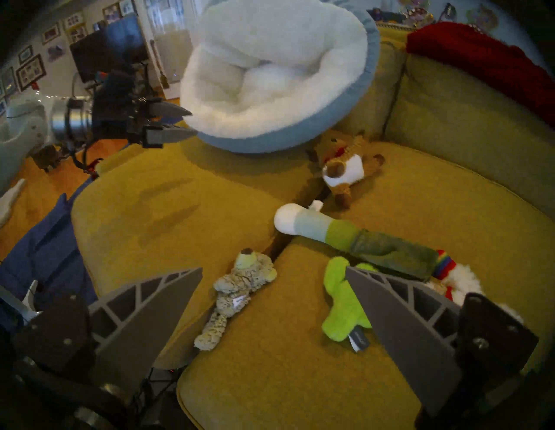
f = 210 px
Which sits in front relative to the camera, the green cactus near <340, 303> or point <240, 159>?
the green cactus near <340, 303>
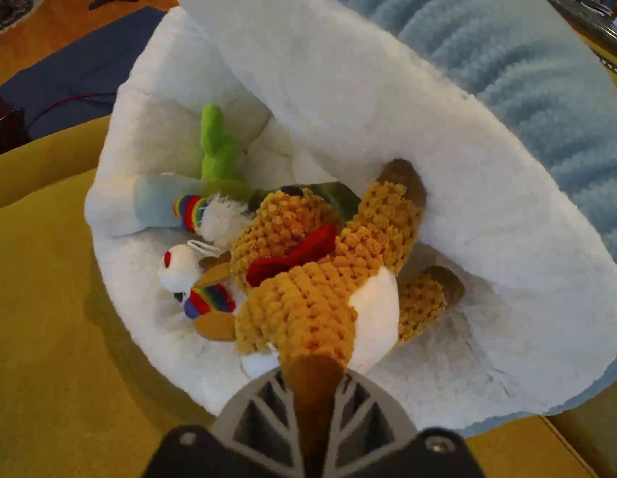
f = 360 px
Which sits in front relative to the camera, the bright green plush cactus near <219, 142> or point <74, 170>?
the bright green plush cactus near <219, 142>
